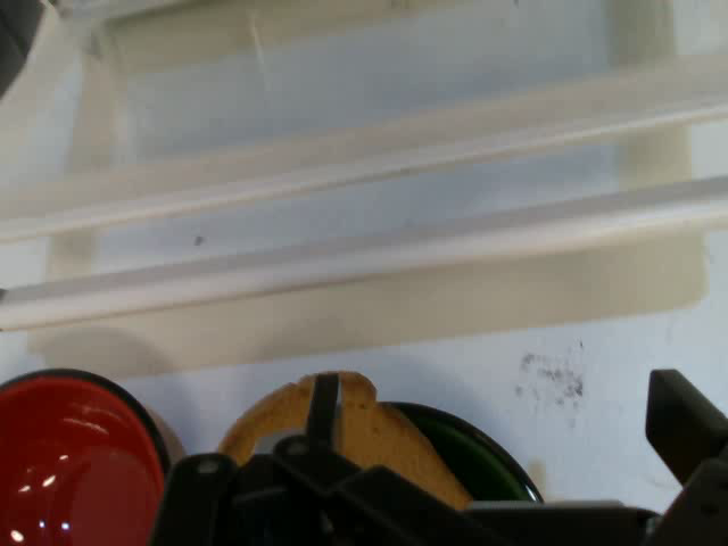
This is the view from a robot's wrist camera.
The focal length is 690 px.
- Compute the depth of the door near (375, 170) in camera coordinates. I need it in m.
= 0.271
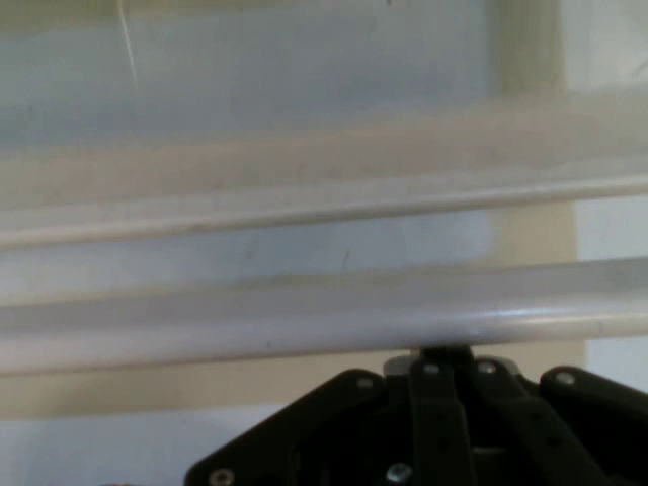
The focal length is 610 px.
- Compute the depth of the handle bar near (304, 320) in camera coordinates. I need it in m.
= 0.174
